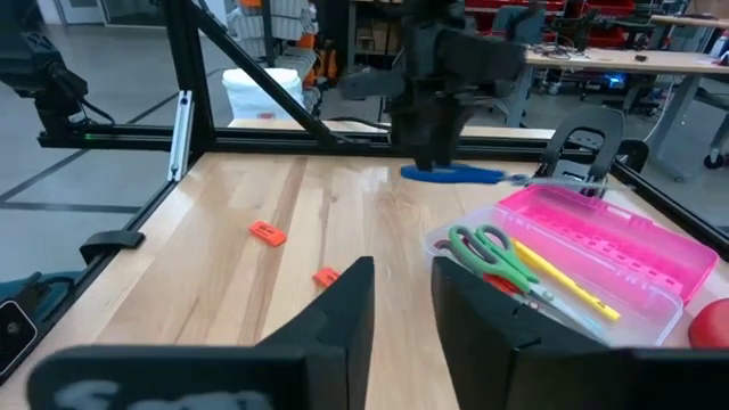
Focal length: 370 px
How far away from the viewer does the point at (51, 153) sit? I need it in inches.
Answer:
I'd estimate 100.3 inches.
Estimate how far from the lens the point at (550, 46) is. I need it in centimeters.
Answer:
That's 257.6 centimeters.
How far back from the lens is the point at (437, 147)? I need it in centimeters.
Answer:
36.6 centimeters, roughly.
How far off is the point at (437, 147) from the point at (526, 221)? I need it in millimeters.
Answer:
Roughly 147 millimeters in a straight line.
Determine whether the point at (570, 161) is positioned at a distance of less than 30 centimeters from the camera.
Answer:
No
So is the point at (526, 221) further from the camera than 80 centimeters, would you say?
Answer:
No
